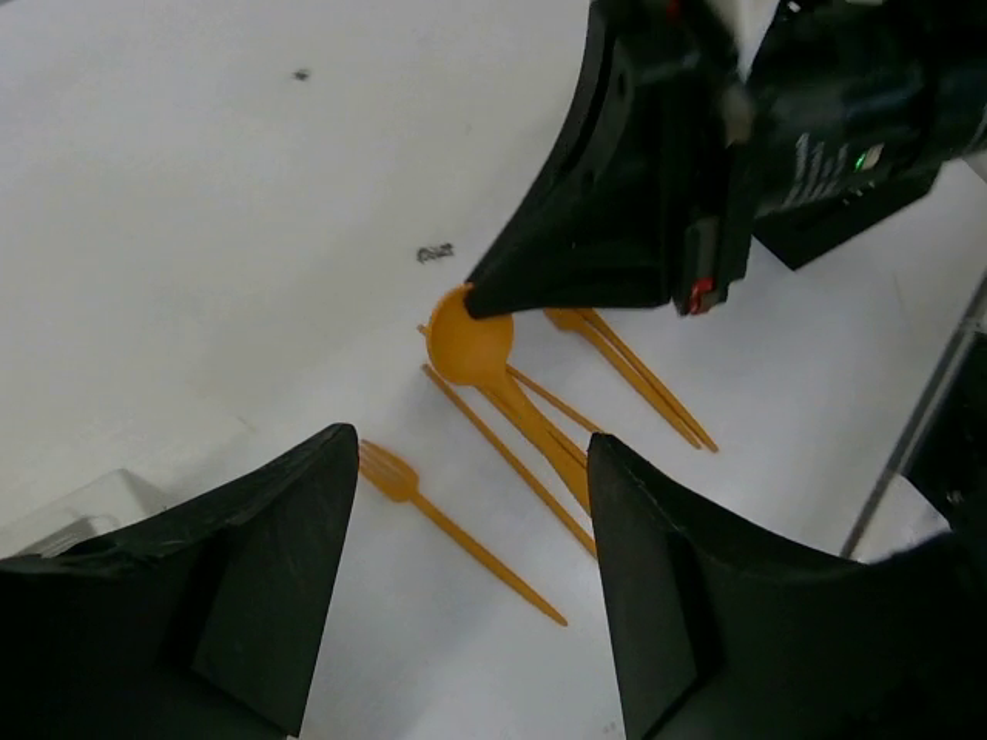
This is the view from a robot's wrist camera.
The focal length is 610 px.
<question>Versus the spoon at <468, 347>, is the fork at <381, 466> closer or farther in camera depth?
A: closer
B: farther</question>
<answer>B: farther</answer>
<question>which way from the gripper is the fork at <381, 466> in the image, left or right?
A: left
B: right</question>
<answer>A: left</answer>
<question>Tell me whether the spoon at <468, 347> needs to go down or up in the image to reach the fork at <381, 466>.
A: up
B: down</question>
<answer>B: down</answer>
